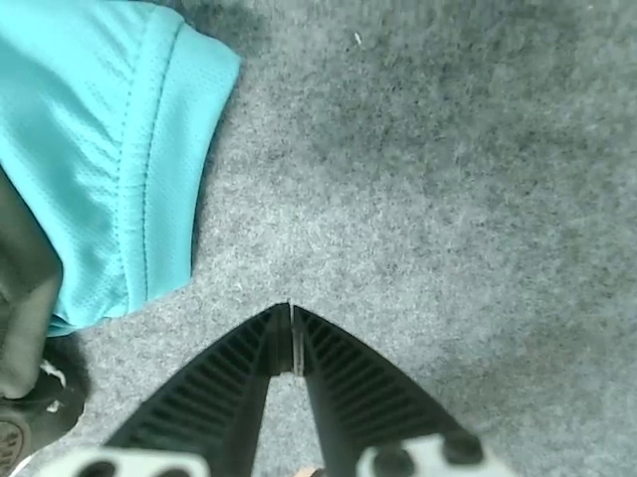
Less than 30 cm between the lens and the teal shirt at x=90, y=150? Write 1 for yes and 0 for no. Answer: 1
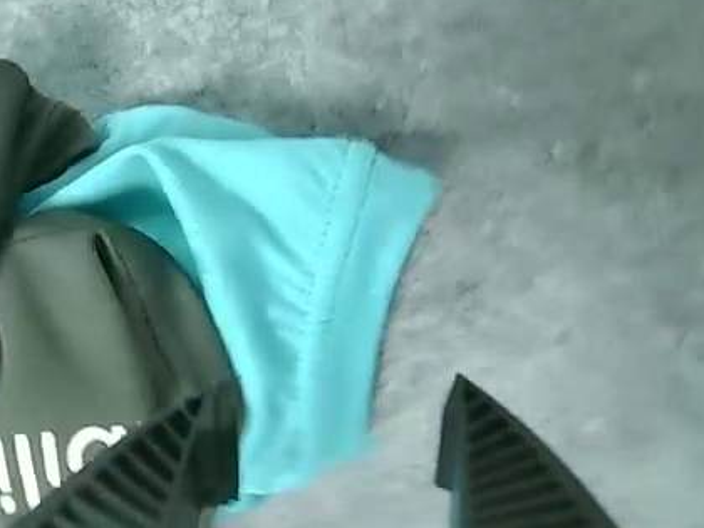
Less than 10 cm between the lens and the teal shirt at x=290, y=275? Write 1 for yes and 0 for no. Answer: 0
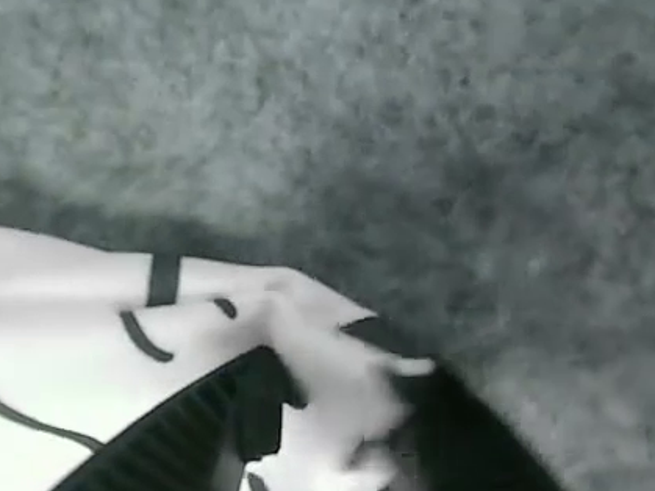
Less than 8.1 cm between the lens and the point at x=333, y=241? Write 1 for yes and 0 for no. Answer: 0
